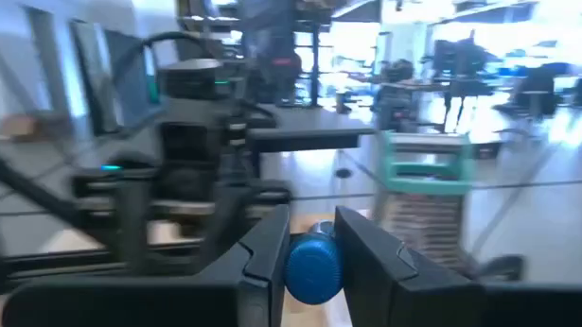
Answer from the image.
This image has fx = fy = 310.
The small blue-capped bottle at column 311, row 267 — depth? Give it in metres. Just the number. 0.08
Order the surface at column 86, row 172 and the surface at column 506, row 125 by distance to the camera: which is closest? surface at column 86, row 172
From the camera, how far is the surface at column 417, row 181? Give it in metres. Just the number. 0.38
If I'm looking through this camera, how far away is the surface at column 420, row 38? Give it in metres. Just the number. 4.28
